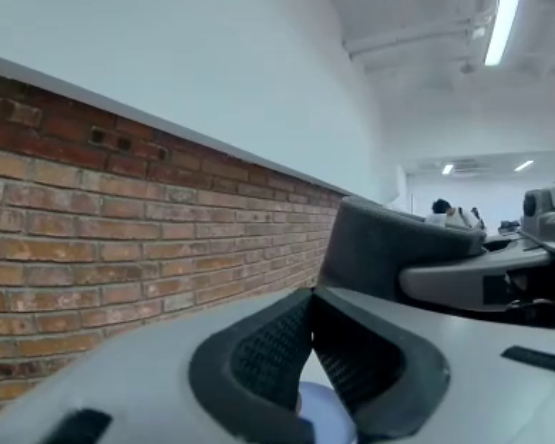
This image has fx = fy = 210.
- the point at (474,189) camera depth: 361 centimeters
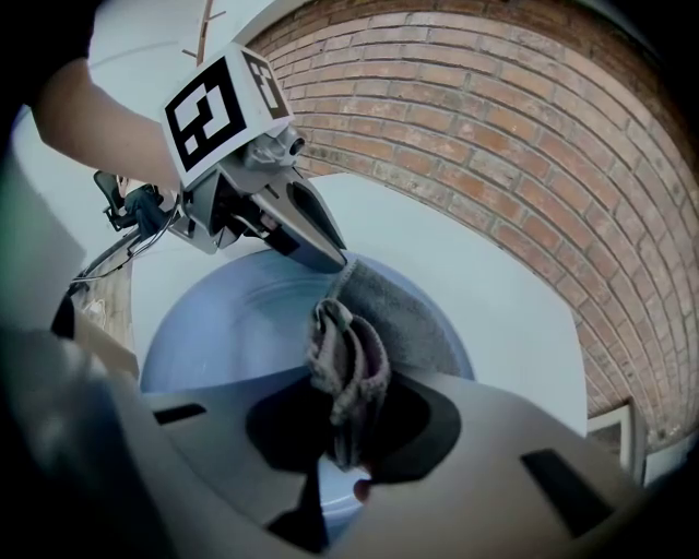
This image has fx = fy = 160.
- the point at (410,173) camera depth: 39 centimeters
